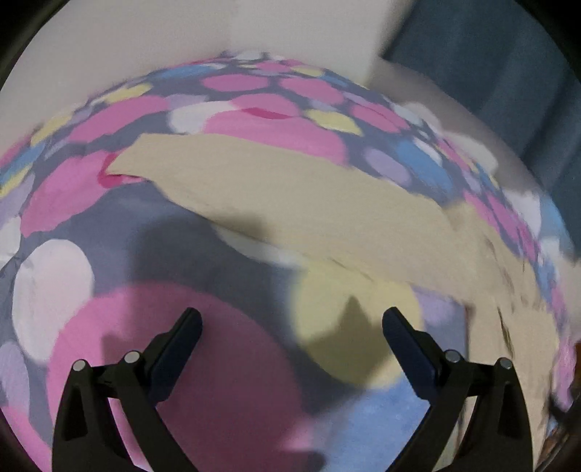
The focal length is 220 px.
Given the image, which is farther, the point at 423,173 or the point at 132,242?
the point at 423,173

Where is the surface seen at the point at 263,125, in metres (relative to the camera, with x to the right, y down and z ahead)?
(-0.035, -0.151, 0.244)

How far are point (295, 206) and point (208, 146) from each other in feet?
0.359

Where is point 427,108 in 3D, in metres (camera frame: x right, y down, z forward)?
(0.444, -0.454, 0.521)

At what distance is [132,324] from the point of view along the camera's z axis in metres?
0.093

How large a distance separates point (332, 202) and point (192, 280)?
131mm

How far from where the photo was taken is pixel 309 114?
12.04 inches

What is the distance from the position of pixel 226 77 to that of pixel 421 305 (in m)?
0.511

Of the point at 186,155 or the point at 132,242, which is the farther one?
the point at 186,155

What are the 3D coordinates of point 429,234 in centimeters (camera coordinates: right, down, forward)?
(15.3, -1.4, 21.3)

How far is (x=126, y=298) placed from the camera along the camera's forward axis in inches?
3.90

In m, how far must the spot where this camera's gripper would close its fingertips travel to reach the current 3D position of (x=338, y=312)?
0.030

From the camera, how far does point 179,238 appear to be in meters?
0.132

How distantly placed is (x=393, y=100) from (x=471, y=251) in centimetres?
60.5

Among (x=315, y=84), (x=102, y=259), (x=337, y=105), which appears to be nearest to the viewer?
(x=102, y=259)

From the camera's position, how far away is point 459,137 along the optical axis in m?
0.527

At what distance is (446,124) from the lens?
0.523 metres

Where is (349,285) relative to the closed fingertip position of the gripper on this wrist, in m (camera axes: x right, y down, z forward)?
(0.039, -0.009, 0.014)

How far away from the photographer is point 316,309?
12.8 centimetres

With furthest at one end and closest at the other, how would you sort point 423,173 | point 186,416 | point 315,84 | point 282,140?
1. point 315,84
2. point 423,173
3. point 282,140
4. point 186,416

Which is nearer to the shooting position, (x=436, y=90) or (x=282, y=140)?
(x=282, y=140)

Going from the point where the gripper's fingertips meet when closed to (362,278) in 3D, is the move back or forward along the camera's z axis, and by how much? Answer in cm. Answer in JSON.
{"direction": "forward", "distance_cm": 2.1}

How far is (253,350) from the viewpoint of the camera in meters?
0.104

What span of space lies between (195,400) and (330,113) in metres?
0.418

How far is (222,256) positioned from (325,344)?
0.080 m

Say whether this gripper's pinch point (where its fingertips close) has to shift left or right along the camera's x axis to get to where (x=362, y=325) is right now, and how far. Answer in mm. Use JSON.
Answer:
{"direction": "right", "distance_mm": 44}

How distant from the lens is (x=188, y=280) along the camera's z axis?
0.385 ft
